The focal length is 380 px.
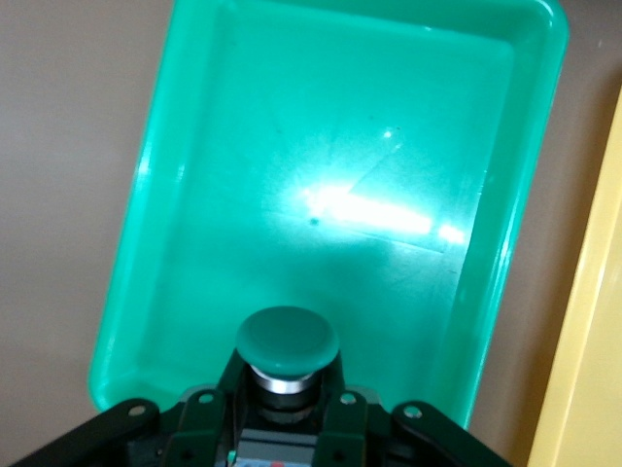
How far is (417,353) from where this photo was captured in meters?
0.257

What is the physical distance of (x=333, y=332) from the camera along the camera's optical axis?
0.486ft

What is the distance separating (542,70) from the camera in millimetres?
227

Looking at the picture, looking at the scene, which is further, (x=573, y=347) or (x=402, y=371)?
(x=402, y=371)

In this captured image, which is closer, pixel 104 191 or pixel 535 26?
pixel 535 26

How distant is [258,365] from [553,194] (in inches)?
8.88

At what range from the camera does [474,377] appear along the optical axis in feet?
0.759

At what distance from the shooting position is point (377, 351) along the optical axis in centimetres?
26.0

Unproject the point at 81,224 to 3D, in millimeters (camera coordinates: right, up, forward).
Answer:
(-180, 8, 290)

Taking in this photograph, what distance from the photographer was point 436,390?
0.826 ft

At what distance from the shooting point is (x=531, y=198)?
9.81 inches

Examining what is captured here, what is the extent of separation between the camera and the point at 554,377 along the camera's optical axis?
0.222 metres

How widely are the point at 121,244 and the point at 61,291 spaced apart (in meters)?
0.082

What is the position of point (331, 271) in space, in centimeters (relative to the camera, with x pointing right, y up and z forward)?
(1.3, -2.6, 26.5)

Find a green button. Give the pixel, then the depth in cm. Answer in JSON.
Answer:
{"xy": [288, 341], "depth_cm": 13.9}

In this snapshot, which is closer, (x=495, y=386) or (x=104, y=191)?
(x=495, y=386)

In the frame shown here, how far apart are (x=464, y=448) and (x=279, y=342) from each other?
2.69 inches

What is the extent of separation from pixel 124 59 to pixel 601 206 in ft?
1.118
